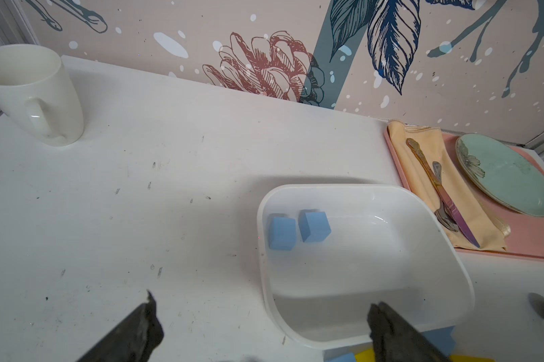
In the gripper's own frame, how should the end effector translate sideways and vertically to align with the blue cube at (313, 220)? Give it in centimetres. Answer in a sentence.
To center the blue cube at (313, 220) on the tool axis, the gripper moves 7.0 centimetres right and 9.0 centimetres down.

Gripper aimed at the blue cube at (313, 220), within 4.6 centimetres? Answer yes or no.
No

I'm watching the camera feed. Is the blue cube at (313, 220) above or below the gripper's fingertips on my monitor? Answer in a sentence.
The blue cube at (313, 220) appears above the gripper's fingertips in the photo.

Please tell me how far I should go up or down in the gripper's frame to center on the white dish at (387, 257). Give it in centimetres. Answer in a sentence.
The up/down offset of the white dish at (387, 257) from the tool axis, in gripper coordinates, is 15.0 centimetres down.

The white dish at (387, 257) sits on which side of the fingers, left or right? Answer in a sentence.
Compared with the jaws, the white dish at (387, 257) is off to the right.

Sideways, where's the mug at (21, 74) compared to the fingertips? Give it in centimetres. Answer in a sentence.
The left-right offset of the mug at (21, 74) with respect to the end effector is 30.4 centimetres left.

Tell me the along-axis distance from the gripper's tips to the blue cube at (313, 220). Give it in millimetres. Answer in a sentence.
Along the gripper's pointing direction, the blue cube at (313, 220) lies ahead of the fingertips by 189 millimetres.

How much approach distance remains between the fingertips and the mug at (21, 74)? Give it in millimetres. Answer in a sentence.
Along the tool axis, the mug at (21, 74) sits beyond the tool tip by 253 millimetres.

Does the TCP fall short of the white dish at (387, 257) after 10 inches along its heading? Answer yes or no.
No

